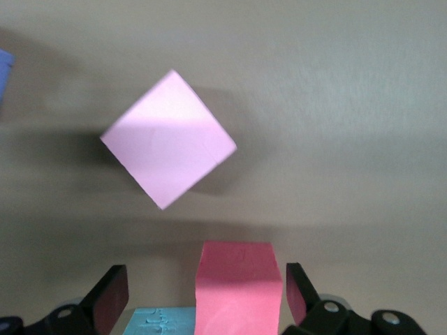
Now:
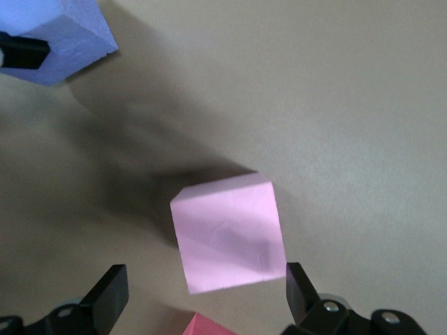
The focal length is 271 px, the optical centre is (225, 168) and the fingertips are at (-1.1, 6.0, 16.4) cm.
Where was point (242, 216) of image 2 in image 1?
[168, 116]
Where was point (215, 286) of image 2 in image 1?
[179, 191]
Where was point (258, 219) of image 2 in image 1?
[183, 112]
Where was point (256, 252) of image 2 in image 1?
[198, 142]
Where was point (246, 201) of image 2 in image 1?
[163, 100]
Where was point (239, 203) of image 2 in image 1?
[158, 105]
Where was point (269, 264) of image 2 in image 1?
[215, 146]
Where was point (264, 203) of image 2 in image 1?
[179, 94]
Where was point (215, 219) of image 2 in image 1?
[145, 130]
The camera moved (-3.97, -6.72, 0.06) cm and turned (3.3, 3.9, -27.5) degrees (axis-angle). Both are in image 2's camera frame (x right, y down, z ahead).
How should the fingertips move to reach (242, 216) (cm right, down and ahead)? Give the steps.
Match in image 1: (168, 116)
Lens distortion: small
Corrected for the turn = (168, 116) rotated by (-3.3, -3.9, 27.5) degrees = (177, 106)
Parallax in y = 106 − 216 = -110 px
Pixels from centre = 106 − 168 = -62 px
Depth = (focal length × move down − pixels from centre × move ahead) / parallax = (271 × (-6.72) − (-62) × 0.06) / (-110) = (-1821.12 − (-3.72)) / (-110) = -1817.4 / (-110) = 16.5 cm
Right of the camera = (x − centre x) × depth / focal length = (242 − 225) × 16.5 / 271 = 1.0 cm
Down from the camera = (y − centre y) × depth / focal length = (216 − 168) × 16.5 / 271 = 2.9 cm
From the fingertips = (right, down, depth) − fingertips = (1.0, 2.9, 16.5) − (-1.1, 6.0, 16.4) = (2.1, -3.1, 0.1) cm
Between the fingers? no
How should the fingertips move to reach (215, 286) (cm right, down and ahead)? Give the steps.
Match in image 1: (179, 191)
Lens distortion: small
Corrected for the turn = (179, 191) rotated by (-3.3, -3.9, 27.5) degrees = (151, 178)
Parallax in y = 178 − 286 = -108 px
Pixels from centre = 178 − 168 = 10 px
Depth = (focal length × move down − pixels from centre × move ahead) / parallax = (271 × (-6.72) − 10 × 0.06) / (-108) = (-1821.12 − 0.6) / (-108) = -1821.72 / (-108) = 16.9 cm
Right of the camera = (x − centre x) × depth / focal length = (215 − 225) × 16.9 / 271 = -0.6 cm
Down from the camera = (y − centre y) × depth / focal length = (286 − 168) × 16.9 / 271 = 7.4 cm
From the fingertips = (right, down, depth) − fingertips = (-0.6, 7.4, 16.9) − (-1.1, 6.0, 16.4) = (0.5, 1.4, 0.5) cm
Between the fingers? maybe
